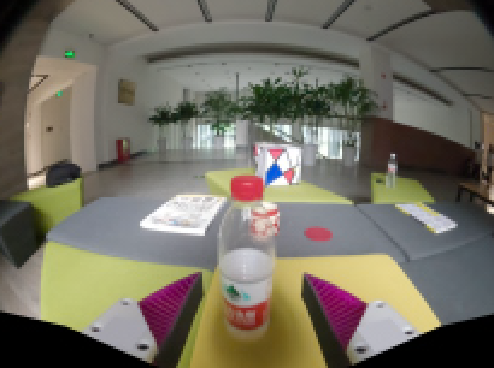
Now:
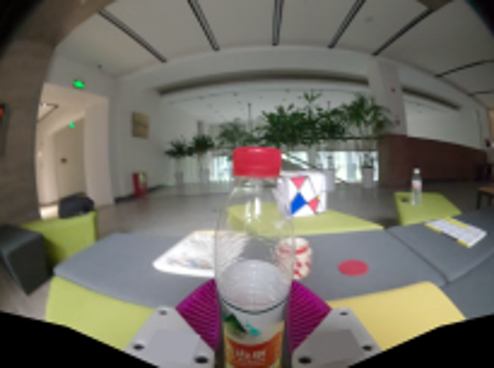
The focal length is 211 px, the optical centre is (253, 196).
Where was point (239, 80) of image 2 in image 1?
[229, 51]
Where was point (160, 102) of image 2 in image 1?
[147, 69]
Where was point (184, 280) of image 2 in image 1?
[167, 236]
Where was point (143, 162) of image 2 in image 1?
[127, 128]
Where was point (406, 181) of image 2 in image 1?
[384, 164]
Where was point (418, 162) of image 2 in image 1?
[399, 148]
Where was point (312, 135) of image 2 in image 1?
[296, 110]
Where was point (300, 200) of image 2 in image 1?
[275, 171]
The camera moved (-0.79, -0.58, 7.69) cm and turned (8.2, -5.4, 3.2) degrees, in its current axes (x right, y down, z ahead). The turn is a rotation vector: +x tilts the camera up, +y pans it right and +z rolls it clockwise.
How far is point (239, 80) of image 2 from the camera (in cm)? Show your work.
Same point in image 1: (229, 51)
Lens distortion: too large to triangulate
Depth by eye ≈ 535.1 cm
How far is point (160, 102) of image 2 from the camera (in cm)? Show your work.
Same point in image 1: (147, 69)
Lens distortion: too large to triangulate
Depth by eye ≈ 576.1 cm
